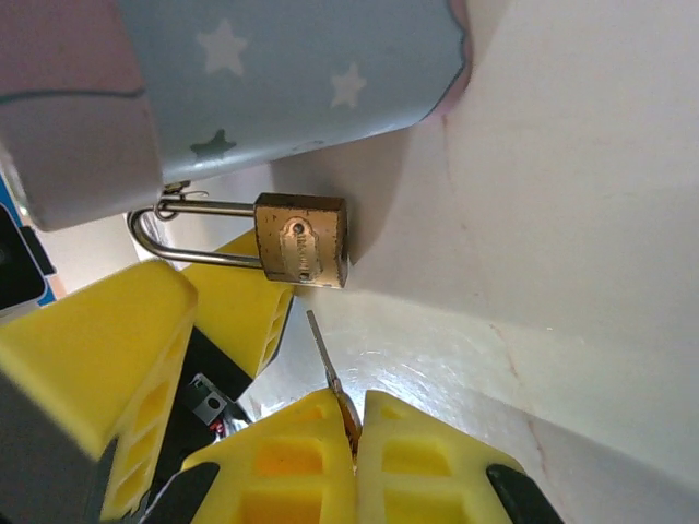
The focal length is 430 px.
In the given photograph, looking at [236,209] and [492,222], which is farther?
[236,209]

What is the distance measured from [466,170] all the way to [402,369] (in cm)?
7.2

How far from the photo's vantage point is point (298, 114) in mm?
65

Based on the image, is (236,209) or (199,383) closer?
(236,209)

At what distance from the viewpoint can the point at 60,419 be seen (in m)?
0.08

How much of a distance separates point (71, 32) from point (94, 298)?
0.06 meters

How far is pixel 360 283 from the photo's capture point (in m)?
0.14

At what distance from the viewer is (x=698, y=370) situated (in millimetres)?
66

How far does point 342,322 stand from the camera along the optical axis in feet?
0.53

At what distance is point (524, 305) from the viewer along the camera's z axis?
0.09 m

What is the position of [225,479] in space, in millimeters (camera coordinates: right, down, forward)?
(-17, 31, 60)

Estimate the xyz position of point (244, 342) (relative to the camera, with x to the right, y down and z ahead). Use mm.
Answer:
(-42, 34, 175)

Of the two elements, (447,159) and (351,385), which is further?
(351,385)

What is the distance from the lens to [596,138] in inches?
2.62

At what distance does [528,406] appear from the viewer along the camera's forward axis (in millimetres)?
98

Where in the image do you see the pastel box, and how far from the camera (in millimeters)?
(295, 76), 62 millimeters

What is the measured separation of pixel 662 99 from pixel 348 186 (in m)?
0.08

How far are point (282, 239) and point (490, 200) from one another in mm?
66
